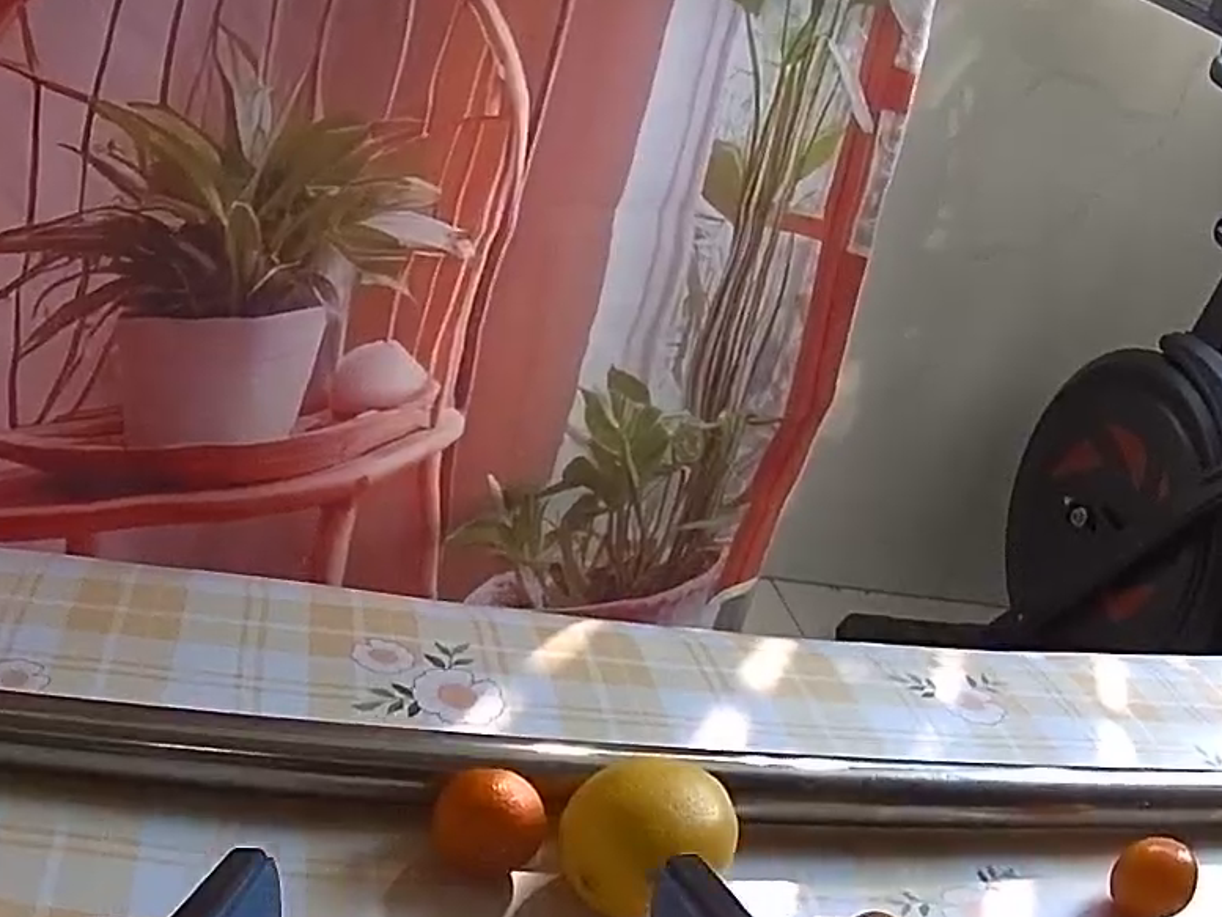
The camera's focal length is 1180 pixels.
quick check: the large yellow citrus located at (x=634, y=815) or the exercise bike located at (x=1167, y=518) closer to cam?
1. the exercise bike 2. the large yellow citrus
2
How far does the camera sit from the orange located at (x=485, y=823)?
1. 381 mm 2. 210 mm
1
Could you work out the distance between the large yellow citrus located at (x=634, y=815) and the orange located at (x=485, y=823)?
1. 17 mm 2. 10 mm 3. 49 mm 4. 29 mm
3
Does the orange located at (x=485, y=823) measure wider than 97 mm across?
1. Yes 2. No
2
